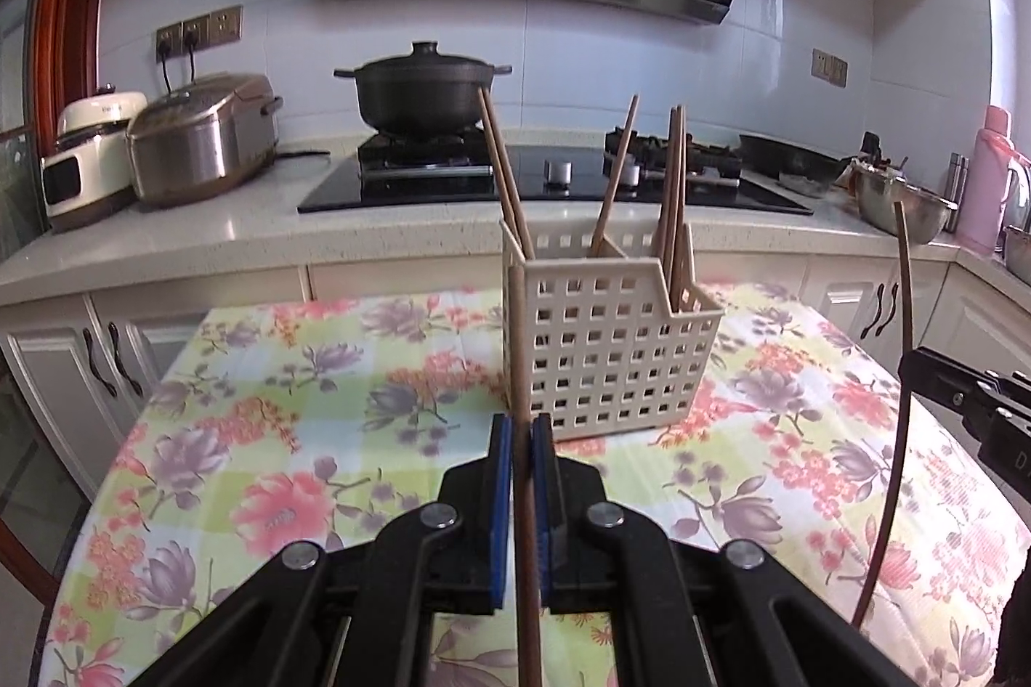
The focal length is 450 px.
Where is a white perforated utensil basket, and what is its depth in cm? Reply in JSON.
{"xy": [610, 356], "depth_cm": 29.2}
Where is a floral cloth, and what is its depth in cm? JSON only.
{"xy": [315, 423], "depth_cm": 32.8}
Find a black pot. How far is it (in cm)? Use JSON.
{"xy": [421, 94], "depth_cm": 59.1}
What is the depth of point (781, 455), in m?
0.309
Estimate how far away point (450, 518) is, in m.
0.075
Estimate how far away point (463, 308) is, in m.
0.500
